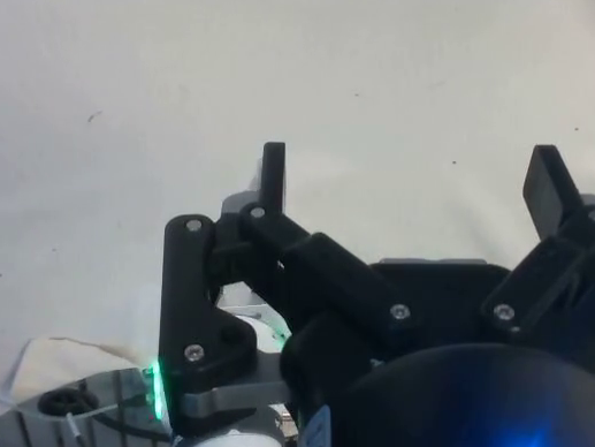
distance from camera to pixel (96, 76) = 22.8 in
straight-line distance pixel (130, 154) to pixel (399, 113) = 9.8 in
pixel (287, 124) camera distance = 25.2 in
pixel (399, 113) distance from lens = 25.6 in
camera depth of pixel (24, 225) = 26.6 in
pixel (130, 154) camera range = 25.1 in
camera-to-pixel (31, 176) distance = 25.1 in
